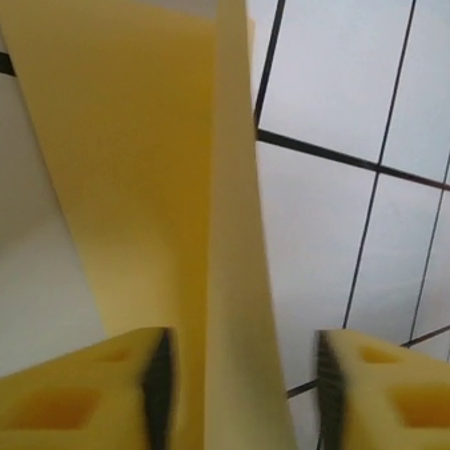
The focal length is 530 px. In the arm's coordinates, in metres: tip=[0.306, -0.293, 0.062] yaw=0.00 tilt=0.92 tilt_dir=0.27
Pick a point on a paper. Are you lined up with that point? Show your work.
Paper: pixel (135, 87)
Where the gripper would land if lowered straight down: (72, 271)
Gap right in the image ≈ 0.020 m
Gap up in the image ≈ 0.042 m
Image right, in the arm's axes = (cos(yaw), sin(yaw)) = (cos(0.00), sin(0.00)) = (1.000, 0.000)
Image up, in the arm's axes = (-sin(yaw), cos(yaw)) = (0.000, 1.000)
Move = gap right * image right + gap up * image up = 0.020 * (1.000, 0.000) + 0.042 * (0.000, 1.000) = (0.020, 0.042) m
Target = tip + move = (0.306, -0.293) + (0.020, 0.042) = (0.326, -0.251) m
Length of the move = sqrt(0.020^2 + 0.042^2) = 0.047 m
Lined up (within 0.02 m)? 0.047 >= 0.02, so no
